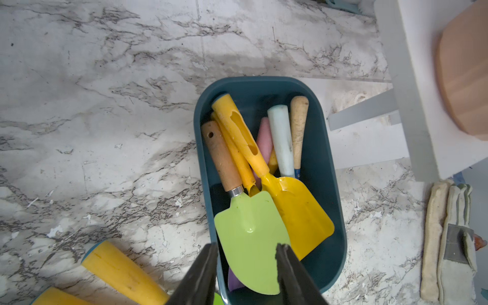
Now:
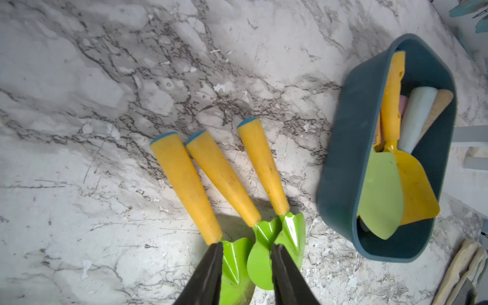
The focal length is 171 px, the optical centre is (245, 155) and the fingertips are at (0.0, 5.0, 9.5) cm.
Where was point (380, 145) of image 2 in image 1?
[256, 184]
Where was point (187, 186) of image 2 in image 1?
out of view
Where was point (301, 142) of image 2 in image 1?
[179, 220]
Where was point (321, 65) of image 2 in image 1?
[169, 135]
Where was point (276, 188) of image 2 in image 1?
[147, 298]
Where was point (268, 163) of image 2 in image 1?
[124, 285]
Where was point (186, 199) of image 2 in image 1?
out of view
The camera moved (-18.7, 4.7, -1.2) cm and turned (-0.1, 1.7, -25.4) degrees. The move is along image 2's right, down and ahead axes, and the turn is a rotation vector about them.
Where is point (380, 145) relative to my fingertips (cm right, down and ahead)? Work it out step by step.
Match in image 1: (256, 184)
Lens distortion: small
Corrected for the turn = (256, 184) rotated by (0.1, -1.7, 25.4) degrees = (238, 185)
Disparity in x = 238 − 380 = -142 px
Pixels from centre = 238 − 245 = -7 px
Depth = (focal length × move right − pixels from centre × move ahead) / disparity = (171 × (-18.7) − (-7) × (-1.2)) / (-142) = (-3197.7 − 8.4) / (-142) = -3206.1 / (-142) = 22.6 cm
Right of the camera = (x − centre x) × depth / focal length = (380 − 245) × 22.6 / 171 = 17.8 cm
Down from the camera = (y − centre y) × depth / focal length = (145 − 155) × 22.6 / 171 = -1.3 cm
Offset = (right, down, depth) − fingertips = (17.8, -1.3, 22.6) − (0.0, 5.0, 9.5) = (17.8, -6.3, 13.1) cm
Would the fingertips close on that exact spot? no
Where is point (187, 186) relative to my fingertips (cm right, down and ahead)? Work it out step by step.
Match in image 1: out of view, so can't triangulate
Depth ≈ 14.8 cm
Right of the camera ≈ -5.0 cm
Down from the camera ≈ 2.5 cm
Offset = (right, down, depth) − fingertips = (-5.0, 2.5, 14.8) − (0.0, 5.0, 9.5) = (-5.0, -2.5, 5.3) cm
Would the fingertips close on that exact spot? no
